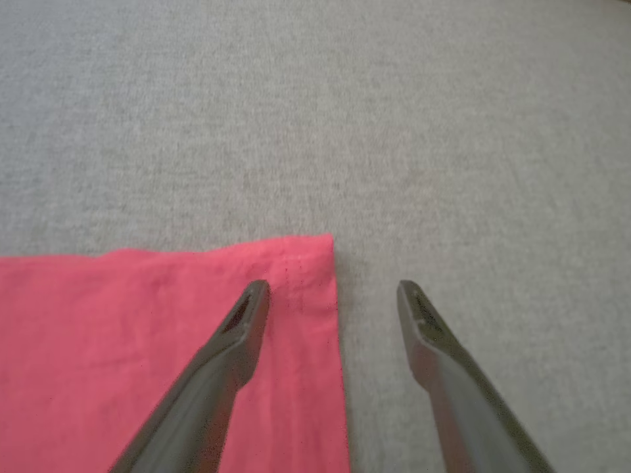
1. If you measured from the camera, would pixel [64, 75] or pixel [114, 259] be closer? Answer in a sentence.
It looks like pixel [114, 259] is nearer.
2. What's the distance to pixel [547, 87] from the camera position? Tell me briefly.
About 17.5 cm from the camera.
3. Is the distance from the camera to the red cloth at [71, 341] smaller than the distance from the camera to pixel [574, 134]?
yes
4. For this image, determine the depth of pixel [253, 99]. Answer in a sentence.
Pixel [253, 99] sits about 15.4 cm away.
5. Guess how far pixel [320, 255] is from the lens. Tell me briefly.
11.7 cm or so.
